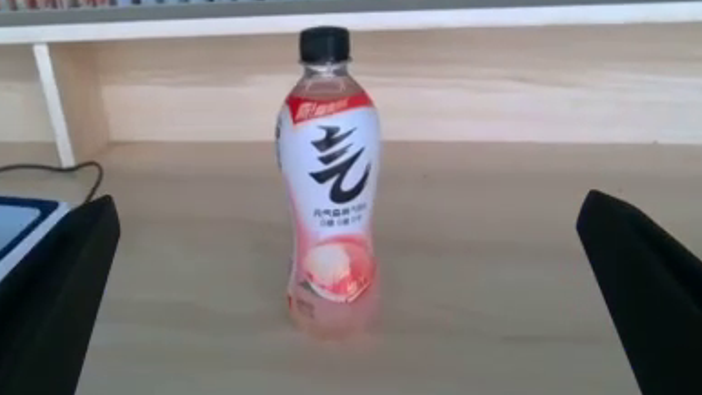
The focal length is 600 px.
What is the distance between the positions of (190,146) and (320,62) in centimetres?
48.9

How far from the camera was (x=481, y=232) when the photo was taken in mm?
560

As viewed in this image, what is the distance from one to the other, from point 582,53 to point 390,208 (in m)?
0.30

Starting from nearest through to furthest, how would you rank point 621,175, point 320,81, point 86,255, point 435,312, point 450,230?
point 86,255
point 320,81
point 435,312
point 450,230
point 621,175

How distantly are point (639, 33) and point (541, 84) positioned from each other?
0.366ft

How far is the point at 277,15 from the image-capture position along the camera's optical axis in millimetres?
629

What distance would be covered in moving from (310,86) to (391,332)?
192mm

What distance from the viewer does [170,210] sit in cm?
62.1

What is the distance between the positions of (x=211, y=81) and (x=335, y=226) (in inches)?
18.72

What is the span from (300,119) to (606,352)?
26.4 cm

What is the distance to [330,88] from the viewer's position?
34.3 centimetres

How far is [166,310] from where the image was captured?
1.505ft

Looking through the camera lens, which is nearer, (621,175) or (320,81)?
(320,81)

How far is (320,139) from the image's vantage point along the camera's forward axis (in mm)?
337

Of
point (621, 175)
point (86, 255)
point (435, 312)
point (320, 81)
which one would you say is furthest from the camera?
point (621, 175)

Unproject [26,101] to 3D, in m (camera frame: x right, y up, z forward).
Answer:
(-0.452, 0.134, 0.805)

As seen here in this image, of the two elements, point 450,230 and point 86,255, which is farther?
point 450,230

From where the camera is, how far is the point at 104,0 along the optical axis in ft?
7.25

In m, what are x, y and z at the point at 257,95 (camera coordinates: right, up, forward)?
(-0.122, 0.130, 0.773)

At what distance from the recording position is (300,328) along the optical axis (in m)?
0.43

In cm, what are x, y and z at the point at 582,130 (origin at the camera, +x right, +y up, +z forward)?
(27.9, 8.0, 74.9)

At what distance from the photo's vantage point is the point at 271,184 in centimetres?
67.1

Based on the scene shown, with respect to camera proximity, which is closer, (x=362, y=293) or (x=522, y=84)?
(x=362, y=293)
